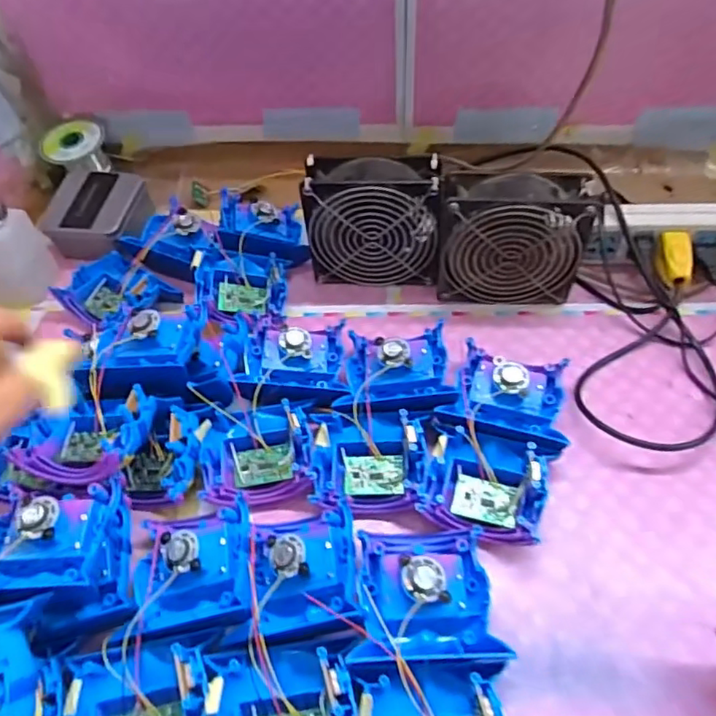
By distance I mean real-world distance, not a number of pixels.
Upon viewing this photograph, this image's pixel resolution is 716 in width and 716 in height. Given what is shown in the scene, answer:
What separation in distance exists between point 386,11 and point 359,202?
19.3 cm

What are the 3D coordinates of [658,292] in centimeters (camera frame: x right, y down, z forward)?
(26.5, -5.8, 51.1)

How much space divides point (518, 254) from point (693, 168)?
0.307 m

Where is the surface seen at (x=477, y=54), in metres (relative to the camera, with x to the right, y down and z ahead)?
(0.120, -0.304, 0.580)

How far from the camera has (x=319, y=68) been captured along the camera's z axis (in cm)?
60.1

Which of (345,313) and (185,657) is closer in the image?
(185,657)

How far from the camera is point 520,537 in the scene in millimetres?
388

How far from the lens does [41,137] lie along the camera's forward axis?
64.7cm

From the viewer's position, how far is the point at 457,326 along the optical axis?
539mm

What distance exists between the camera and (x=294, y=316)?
554 millimetres

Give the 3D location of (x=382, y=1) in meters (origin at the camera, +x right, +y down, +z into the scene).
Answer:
(0.022, -0.322, 0.523)

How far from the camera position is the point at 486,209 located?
1.506ft

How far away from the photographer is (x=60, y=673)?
348mm

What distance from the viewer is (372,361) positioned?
1.557 feet

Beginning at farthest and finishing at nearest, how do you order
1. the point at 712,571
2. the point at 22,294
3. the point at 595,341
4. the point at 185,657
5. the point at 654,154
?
the point at 654,154
the point at 22,294
the point at 595,341
the point at 712,571
the point at 185,657

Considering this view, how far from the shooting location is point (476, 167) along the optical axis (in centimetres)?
65.1

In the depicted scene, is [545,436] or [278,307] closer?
[545,436]

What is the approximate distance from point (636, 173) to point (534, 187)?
0.834ft

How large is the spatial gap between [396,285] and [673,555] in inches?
12.73

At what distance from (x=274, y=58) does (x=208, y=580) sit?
1.654 ft

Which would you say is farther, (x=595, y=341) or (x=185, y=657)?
(x=595, y=341)

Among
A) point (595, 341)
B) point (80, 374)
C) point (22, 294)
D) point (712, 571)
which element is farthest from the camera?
point (22, 294)

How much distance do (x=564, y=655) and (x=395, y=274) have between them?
0.339 meters
